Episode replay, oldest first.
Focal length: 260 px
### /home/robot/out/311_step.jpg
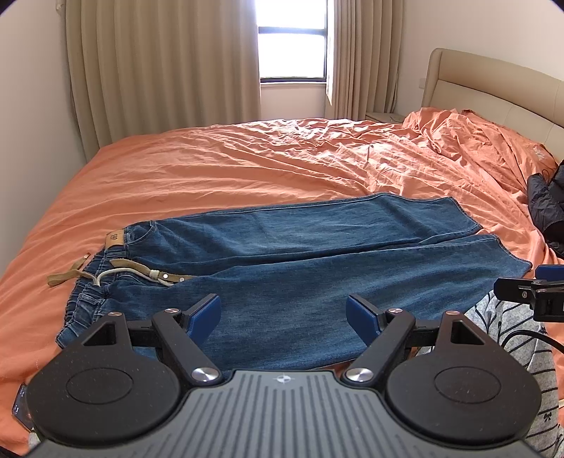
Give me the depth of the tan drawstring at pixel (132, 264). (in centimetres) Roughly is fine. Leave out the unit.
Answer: 43
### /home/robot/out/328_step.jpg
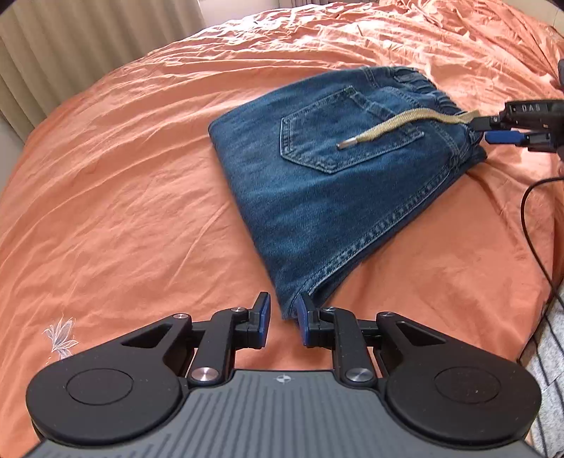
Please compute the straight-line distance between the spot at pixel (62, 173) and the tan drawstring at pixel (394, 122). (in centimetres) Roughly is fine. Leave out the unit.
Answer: 59
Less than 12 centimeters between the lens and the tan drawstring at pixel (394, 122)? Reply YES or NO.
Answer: NO
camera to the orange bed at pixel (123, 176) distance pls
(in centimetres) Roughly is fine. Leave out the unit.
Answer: 35
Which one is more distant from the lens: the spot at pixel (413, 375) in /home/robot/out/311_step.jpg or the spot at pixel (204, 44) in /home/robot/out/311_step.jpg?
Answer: spot at pixel (204, 44) in /home/robot/out/311_step.jpg
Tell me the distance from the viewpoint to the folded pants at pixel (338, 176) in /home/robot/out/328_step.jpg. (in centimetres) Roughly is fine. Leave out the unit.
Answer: 25
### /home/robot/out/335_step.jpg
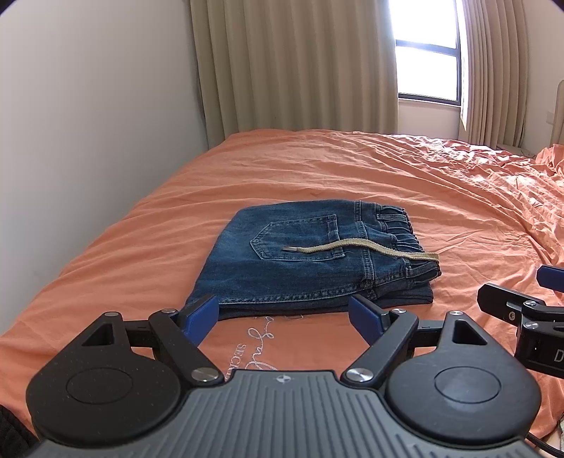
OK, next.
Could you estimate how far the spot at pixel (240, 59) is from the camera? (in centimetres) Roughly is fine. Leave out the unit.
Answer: 157
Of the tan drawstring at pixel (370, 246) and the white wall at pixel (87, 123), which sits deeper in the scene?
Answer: white wall
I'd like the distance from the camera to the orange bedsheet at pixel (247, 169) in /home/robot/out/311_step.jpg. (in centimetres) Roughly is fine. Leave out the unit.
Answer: 77
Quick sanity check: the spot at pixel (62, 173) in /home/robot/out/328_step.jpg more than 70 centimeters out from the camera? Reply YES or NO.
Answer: NO
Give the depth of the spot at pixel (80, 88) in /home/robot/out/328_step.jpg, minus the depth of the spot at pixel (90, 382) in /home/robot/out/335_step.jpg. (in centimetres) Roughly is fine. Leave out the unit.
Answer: 100
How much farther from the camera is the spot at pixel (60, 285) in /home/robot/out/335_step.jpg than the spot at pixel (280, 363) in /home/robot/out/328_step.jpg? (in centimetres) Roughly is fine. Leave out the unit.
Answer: 17
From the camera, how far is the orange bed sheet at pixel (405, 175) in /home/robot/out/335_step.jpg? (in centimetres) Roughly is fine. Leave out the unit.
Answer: 65
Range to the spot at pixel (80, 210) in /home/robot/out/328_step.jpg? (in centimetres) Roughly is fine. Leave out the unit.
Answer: 33
